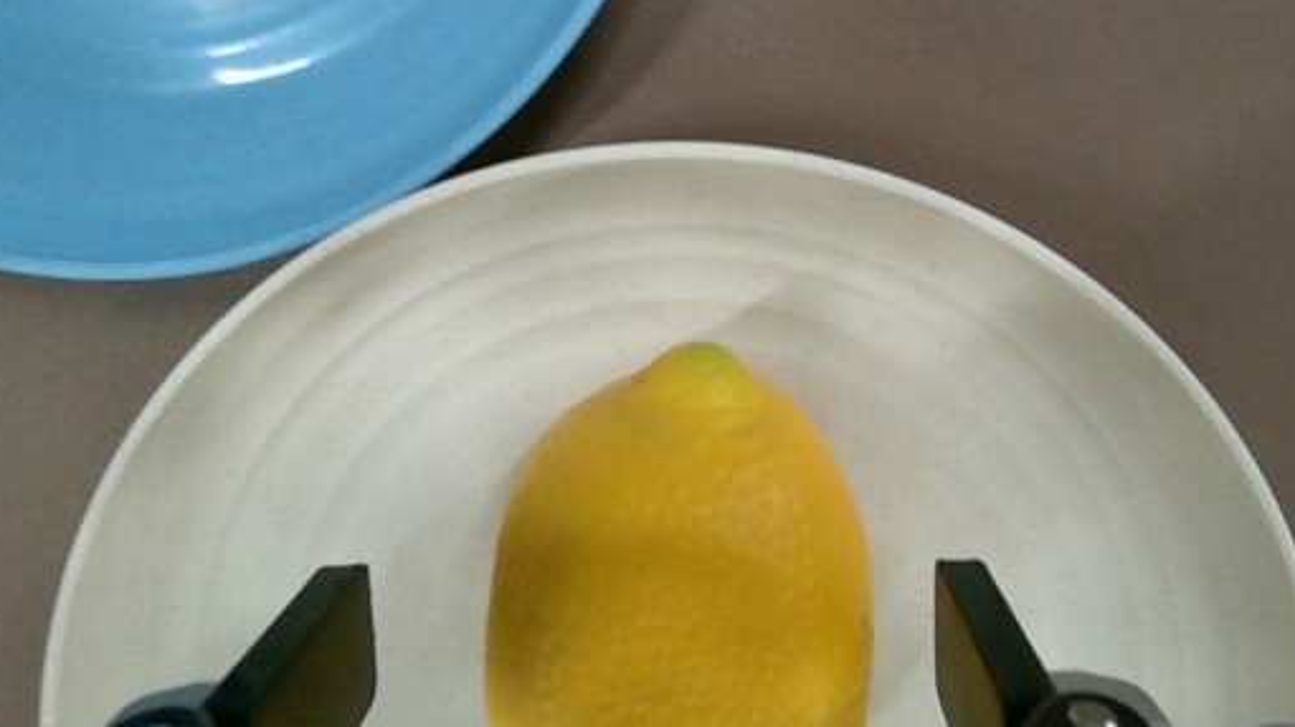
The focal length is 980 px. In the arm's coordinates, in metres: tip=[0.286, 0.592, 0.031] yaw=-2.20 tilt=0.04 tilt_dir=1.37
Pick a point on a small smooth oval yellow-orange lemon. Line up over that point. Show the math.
Small smooth oval yellow-orange lemon: pixel (680, 614)
Where the gripper would land: (654, 581)
Error right in the image: about 0.007 m
Error up in the image: about 0.011 m (measured parallel to the ground, though from here the point appears below the landing spot)
Image right, in the arm's axes = (cos(yaw), sin(yaw)) = (cos(-2.20), sin(-2.20)) = (-0.589, -0.808)
Image up, in the arm's axes = (-sin(yaw), cos(yaw)) = (0.808, -0.589)
Move = error right * image right + error up * image up = 0.007 * (-0.589, -0.808) + 0.011 * (0.808, -0.589) = (0.005, -0.012) m
Goal = tip + move = (0.286, 0.592) + (0.005, -0.012) = (0.291, 0.580) m
Distance to move = sqrt(0.005^2 + (-0.012)^2) = 0.013 m
Lined up already (within 0.02 m)? 0.013 < 0.02, so yes
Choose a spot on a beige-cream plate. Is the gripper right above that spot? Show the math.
Beige-cream plate: pixel (1042, 373)
Where the gripper would land: (654, 581)
Error right in the image: about 0.067 m
Error up in the image: about 0.032 m
Image right, in the arm's axes = (cos(yaw), sin(yaw)) = (cos(-2.20), sin(-2.20)) = (-0.589, -0.808)
Image up, in the arm's axes = (-sin(yaw), cos(yaw)) = (0.808, -0.589)
Move = error right * image right + error up * image up = 0.067 * (-0.589, -0.808) + 0.032 * (0.808, -0.589) = (-0.014, -0.073) m
Goal = tip + move = (0.286, 0.592) + (-0.014, -0.073) = (0.272, 0.519) m
Distance to move = sqrt((-0.014)^2 + (-0.073)^2) = 0.074 m
Lined up (within 0.02 m)? 0.074 >= 0.02, so no
